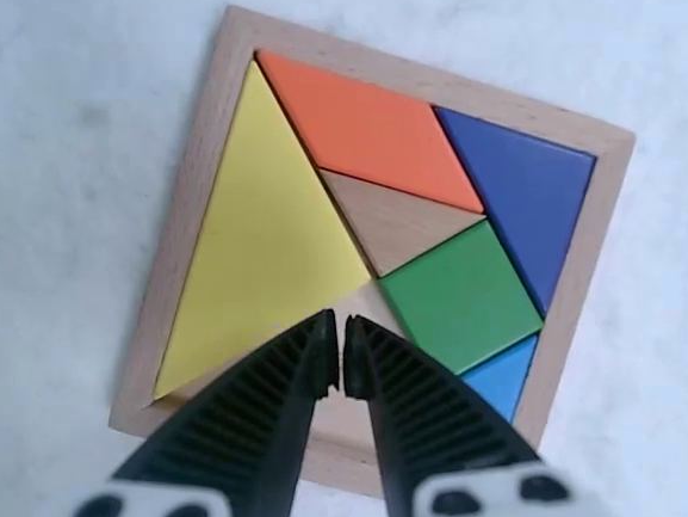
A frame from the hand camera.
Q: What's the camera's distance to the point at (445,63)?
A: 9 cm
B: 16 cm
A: B: 16 cm
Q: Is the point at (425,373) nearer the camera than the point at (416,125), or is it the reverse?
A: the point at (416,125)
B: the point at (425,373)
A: B: the point at (425,373)
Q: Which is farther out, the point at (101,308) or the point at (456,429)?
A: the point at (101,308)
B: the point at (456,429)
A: A: the point at (101,308)
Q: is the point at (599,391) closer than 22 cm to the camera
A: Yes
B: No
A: A: Yes
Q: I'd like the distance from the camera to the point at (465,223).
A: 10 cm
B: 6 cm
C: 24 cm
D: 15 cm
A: D: 15 cm
